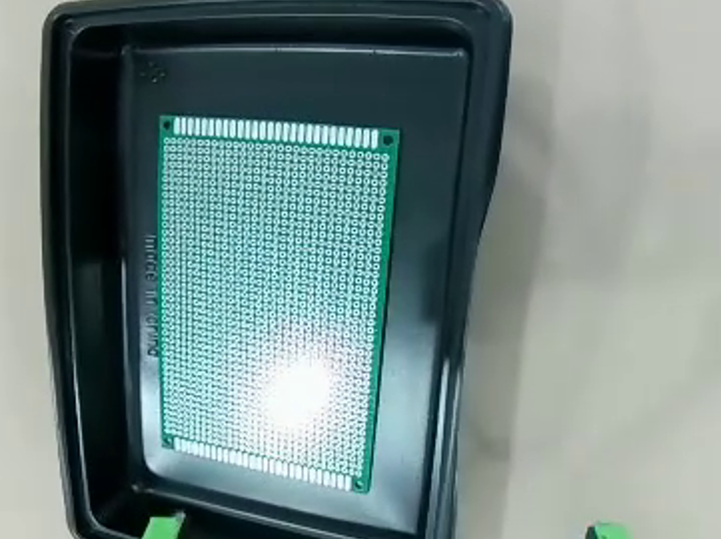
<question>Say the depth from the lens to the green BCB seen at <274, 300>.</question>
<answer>approx. 229 mm</answer>
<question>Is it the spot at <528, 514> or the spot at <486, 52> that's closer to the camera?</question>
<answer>the spot at <486, 52></answer>
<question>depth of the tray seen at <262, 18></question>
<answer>approx. 190 mm</answer>
